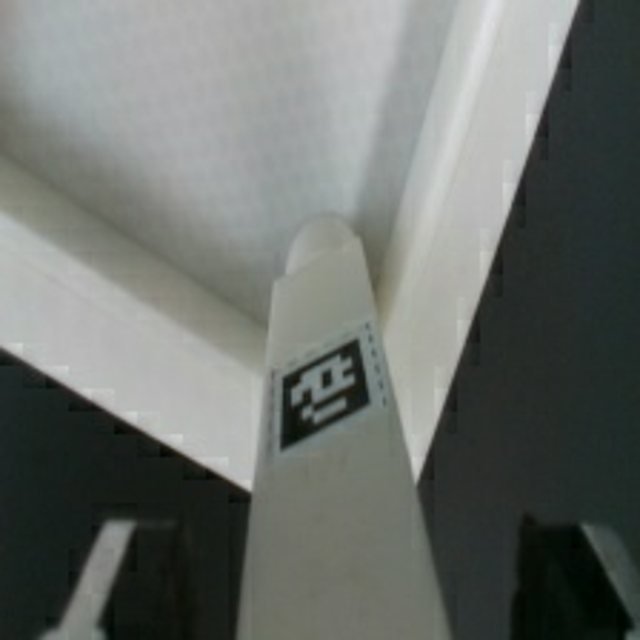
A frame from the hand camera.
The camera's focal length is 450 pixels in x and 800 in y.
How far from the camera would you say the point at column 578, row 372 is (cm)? about 20.1 centimeters
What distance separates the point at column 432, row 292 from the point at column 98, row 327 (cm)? about 11.7 centimeters
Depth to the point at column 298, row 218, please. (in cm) about 17.9 centimeters
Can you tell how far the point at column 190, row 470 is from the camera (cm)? about 20.2 centimeters
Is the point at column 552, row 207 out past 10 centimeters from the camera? yes
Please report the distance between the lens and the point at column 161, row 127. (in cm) about 16.9 centimeters
